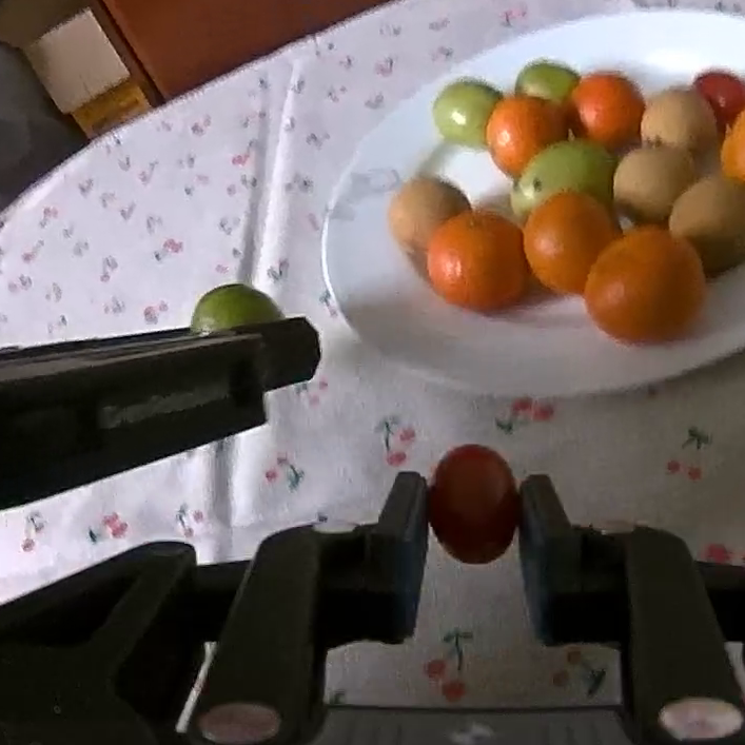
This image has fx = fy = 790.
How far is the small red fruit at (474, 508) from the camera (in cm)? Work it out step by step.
True span ≈ 2.1 cm
Edge pixels: (474, 445), (474, 564)
Span in pixels = 564 - 445 = 119 px
Depth = focal length · true span / span in pixels = 790 · 2.1 / 119 = 13.9 cm
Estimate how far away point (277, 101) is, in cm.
41.9
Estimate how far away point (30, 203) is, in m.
0.47
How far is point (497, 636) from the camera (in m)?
0.18
